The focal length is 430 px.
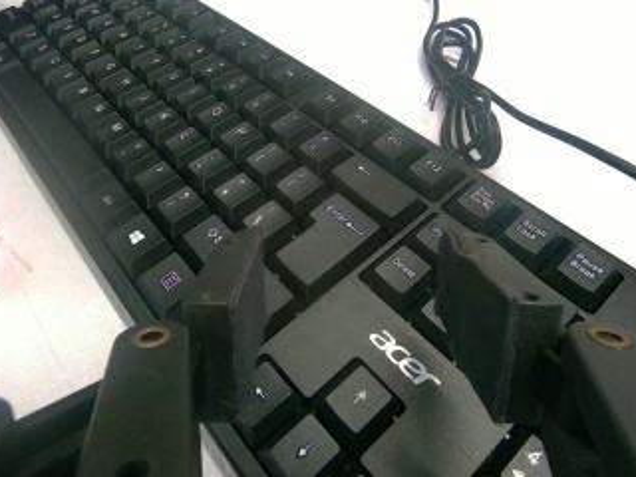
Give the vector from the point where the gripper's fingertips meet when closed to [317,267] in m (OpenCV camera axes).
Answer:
(-0.008, 0.003, 0.026)

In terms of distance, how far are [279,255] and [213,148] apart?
2.67 inches

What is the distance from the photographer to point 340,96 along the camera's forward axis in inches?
7.39

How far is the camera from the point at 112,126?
0.188 metres

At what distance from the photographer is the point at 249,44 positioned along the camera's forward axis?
0.219 metres

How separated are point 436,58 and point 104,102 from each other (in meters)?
0.169

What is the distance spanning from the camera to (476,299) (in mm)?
82

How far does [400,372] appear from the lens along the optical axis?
121mm

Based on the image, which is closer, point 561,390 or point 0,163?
point 561,390

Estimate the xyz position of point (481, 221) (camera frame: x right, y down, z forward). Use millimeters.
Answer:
(55, -6, 145)

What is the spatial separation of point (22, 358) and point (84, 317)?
2.3 cm

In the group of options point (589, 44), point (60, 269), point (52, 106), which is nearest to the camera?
point (60, 269)

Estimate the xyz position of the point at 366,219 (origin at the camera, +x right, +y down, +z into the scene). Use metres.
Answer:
(0.017, -0.006, 0.148)

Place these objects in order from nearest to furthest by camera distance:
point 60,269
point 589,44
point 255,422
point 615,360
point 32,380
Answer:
point 615,360 < point 255,422 < point 32,380 < point 60,269 < point 589,44

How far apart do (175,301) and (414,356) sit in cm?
7.4

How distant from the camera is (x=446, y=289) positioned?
0.313 feet

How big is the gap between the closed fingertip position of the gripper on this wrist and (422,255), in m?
0.040

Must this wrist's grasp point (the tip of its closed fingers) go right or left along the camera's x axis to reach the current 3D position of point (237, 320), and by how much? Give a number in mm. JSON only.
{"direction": "left", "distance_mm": 21}

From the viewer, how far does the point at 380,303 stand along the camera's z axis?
134 mm

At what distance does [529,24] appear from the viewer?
26.4cm

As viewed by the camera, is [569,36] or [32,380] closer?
[32,380]

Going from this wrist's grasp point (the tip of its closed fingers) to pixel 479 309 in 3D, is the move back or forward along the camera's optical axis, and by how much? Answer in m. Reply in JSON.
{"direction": "back", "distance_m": 0.032}

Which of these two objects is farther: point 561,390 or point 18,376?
point 18,376

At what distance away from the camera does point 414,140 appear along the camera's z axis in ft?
0.554

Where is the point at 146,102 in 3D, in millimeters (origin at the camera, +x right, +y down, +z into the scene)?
(-78, -62, 195)

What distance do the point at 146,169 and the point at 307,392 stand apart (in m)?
0.107

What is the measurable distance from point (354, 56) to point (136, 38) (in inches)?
4.74
